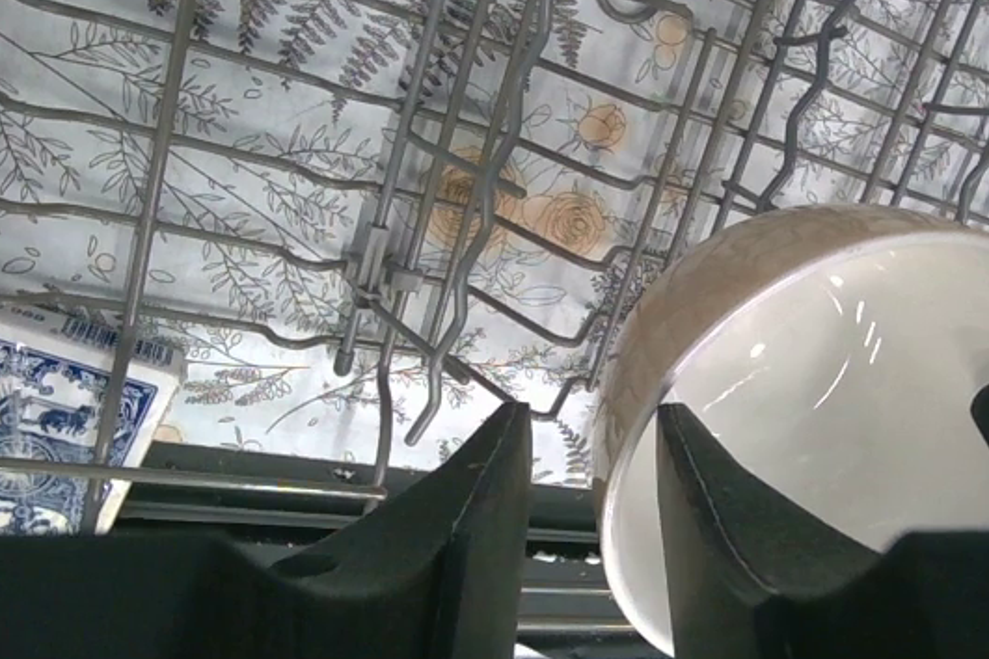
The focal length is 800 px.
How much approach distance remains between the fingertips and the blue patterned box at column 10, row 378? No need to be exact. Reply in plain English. Measured along the approach axis, the fingertips are short of the blue patterned box at column 10, row 378 by 57 mm.
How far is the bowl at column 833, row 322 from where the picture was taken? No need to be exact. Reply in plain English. Seen from the camera, the bowl at column 833, row 322 lies at a depth of 191 mm.
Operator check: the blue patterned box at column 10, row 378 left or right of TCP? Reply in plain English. Measured against the claw, the blue patterned box at column 10, row 378 lies left.
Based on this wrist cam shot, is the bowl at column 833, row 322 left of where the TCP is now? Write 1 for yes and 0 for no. 0
